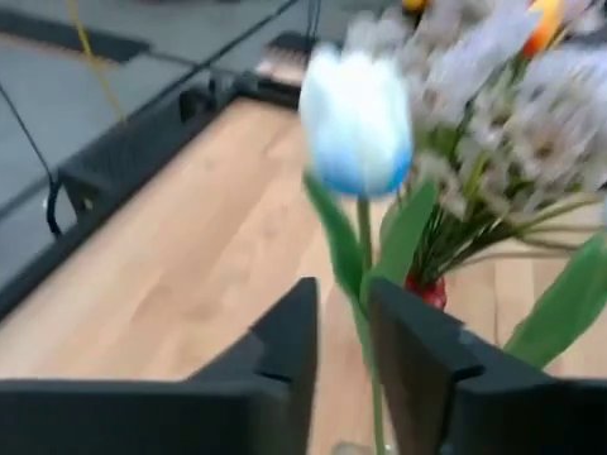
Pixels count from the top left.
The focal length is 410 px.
Camera distance of the surface at (257, 288)? Reply in plain English.
From the lens, the surface at (257, 288) is about 48.6 centimeters away.
How far off is the surface at (33, 91) from whoever took this picture? Reply in plain English.
In this image, the depth of the surface at (33, 91) is roughly 272.6 centimeters.
Distance of the surface at (463, 403) from the lens? Reply in plain English.
The depth at the surface at (463, 403) is 5.5 centimeters.
Depth-wise, the surface at (94, 199) or the surface at (183, 267): which comes first? Reply in plain English.
Weighing the surface at (94, 199) against the surface at (183, 267) for camera distance, the nearer is the surface at (183, 267).
Tell me: the surface at (89, 138) or the surface at (100, 181), which is nearer the camera? Reply in plain English.
Of the surface at (89, 138) and the surface at (100, 181), the shallower in depth is the surface at (100, 181).
